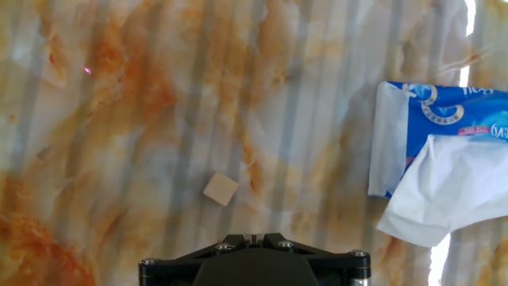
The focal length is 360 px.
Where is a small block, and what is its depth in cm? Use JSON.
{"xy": [221, 187], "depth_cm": 26.9}
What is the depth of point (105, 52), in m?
0.280
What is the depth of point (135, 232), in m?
0.277
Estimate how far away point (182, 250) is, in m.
0.281
